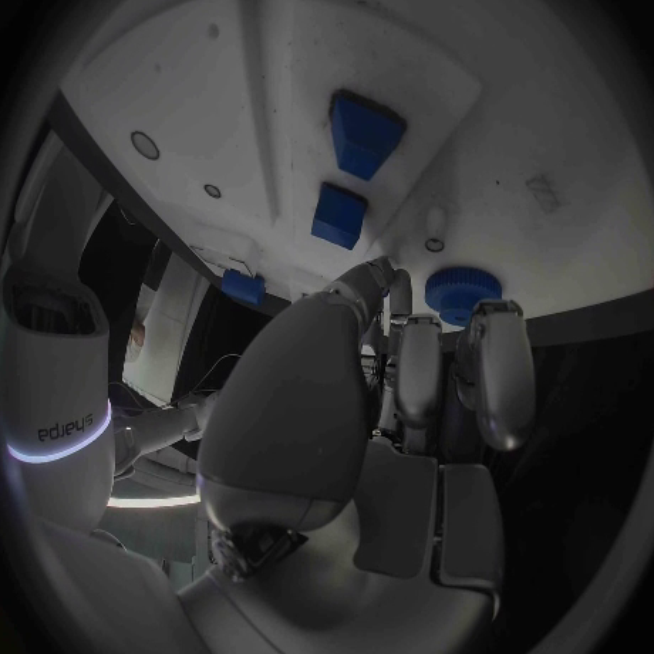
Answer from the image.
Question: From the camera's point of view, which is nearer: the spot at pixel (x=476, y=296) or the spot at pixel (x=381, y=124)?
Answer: The spot at pixel (x=381, y=124)

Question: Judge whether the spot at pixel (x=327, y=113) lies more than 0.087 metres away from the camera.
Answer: Nope

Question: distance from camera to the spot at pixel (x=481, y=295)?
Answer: 0.094 metres

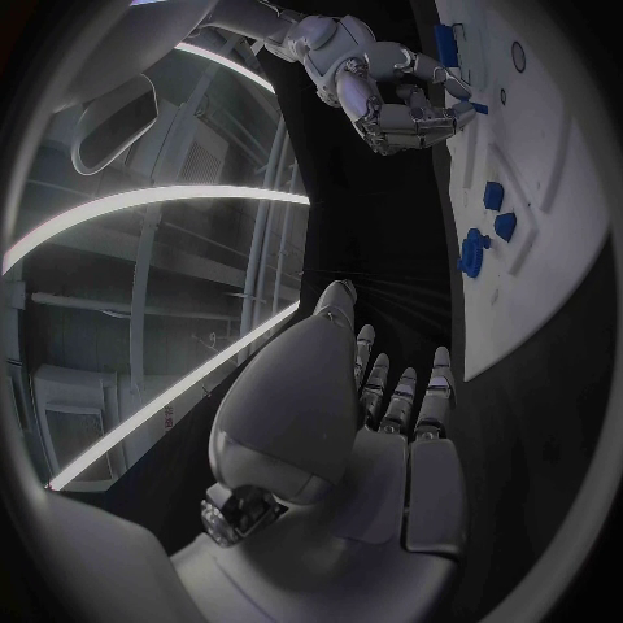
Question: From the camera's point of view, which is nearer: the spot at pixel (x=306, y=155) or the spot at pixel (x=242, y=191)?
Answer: The spot at pixel (x=306, y=155)

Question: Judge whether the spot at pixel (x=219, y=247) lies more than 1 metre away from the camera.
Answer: Yep

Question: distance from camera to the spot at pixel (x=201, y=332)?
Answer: 2.064 metres

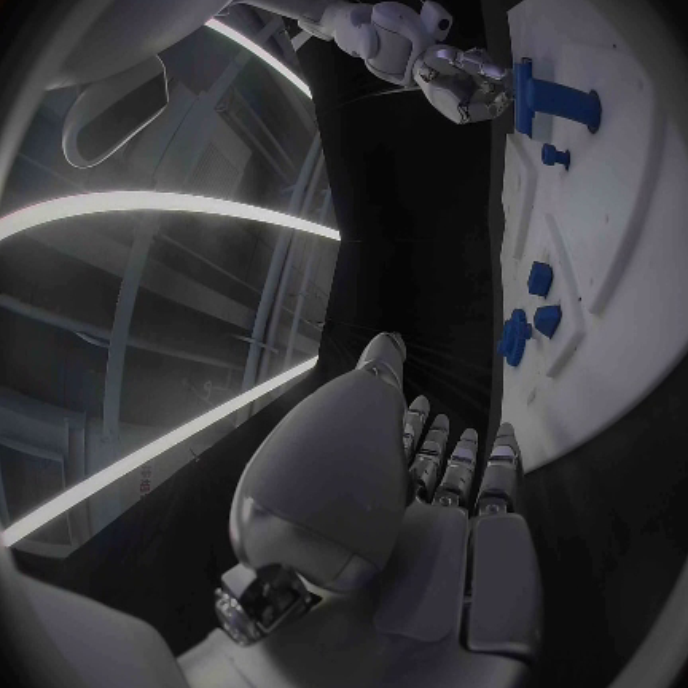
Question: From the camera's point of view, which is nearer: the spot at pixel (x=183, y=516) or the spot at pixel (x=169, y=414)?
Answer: The spot at pixel (x=183, y=516)

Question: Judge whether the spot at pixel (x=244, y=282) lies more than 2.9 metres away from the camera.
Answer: Nope

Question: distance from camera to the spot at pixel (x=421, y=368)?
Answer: 1.189 metres

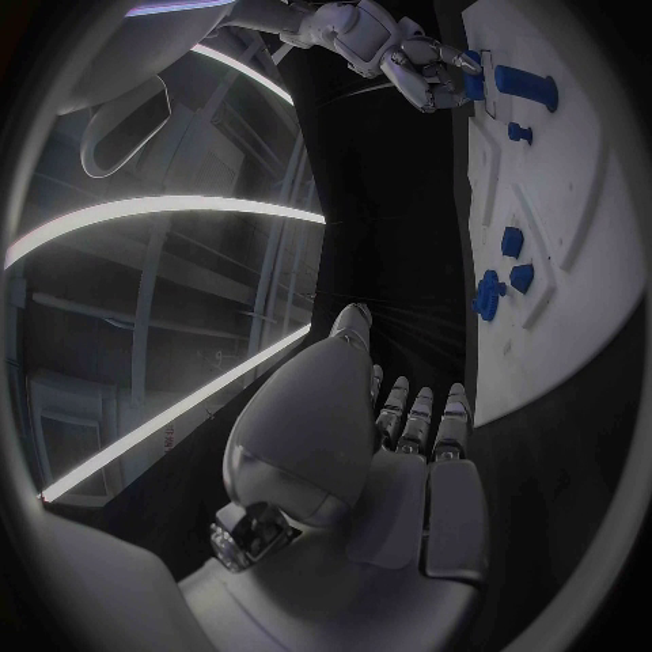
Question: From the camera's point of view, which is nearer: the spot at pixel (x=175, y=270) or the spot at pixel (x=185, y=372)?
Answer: The spot at pixel (x=175, y=270)

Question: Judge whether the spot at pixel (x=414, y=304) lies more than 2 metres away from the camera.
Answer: Nope

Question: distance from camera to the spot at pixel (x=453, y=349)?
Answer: 0.907 metres

